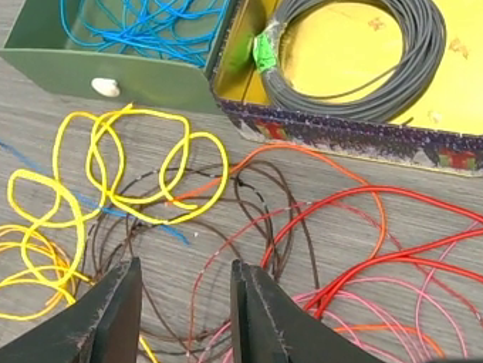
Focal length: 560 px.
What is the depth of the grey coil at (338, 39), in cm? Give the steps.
Physical size ≈ 11.7 cm
Edges: (266, 28), (442, 55)
Size in the image = sqrt((442 - 266)^2 + (55 - 28)^2) = 178 px
Depth = focal length * physical size / size in the image = 560 * 11.7 / 178 = 36.8 cm
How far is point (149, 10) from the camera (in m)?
0.46
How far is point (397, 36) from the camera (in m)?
0.36
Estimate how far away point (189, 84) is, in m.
0.37
